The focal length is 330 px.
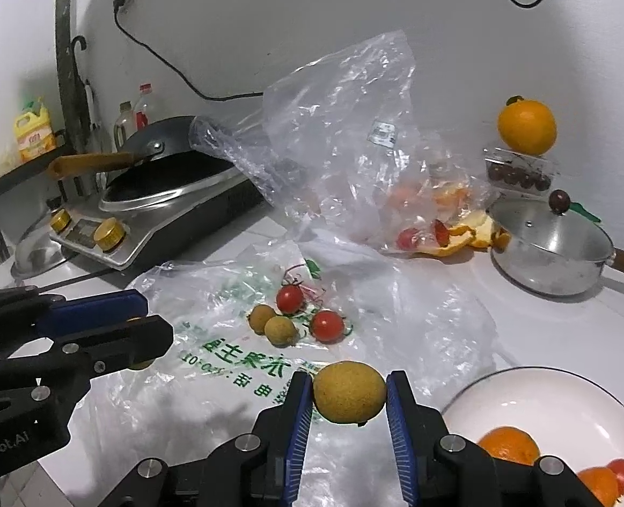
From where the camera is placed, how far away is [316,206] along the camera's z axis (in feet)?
1.334

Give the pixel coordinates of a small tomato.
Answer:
[621, 471]

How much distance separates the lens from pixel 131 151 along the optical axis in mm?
521

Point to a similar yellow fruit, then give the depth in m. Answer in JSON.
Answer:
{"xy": [350, 390], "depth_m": 0.103}

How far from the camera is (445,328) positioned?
0.221 meters

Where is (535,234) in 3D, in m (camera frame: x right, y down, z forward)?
(0.280, -0.033, 0.350)

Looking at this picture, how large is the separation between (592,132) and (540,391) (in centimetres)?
53.5

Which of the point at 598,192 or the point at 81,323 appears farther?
the point at 598,192

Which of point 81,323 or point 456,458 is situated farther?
point 81,323

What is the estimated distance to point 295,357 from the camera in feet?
0.897

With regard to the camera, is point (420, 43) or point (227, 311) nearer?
point (227, 311)

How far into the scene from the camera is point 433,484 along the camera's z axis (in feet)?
0.191

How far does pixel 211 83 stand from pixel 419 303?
0.737 m

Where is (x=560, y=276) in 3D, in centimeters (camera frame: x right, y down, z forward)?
(26.1, 1.6, 27.7)

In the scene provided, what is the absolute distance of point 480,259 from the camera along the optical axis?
0.383 metres

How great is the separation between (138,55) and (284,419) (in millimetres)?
1044

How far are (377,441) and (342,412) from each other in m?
0.114

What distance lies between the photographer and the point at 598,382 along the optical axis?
0.194 m

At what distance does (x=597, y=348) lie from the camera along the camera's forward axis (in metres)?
0.227
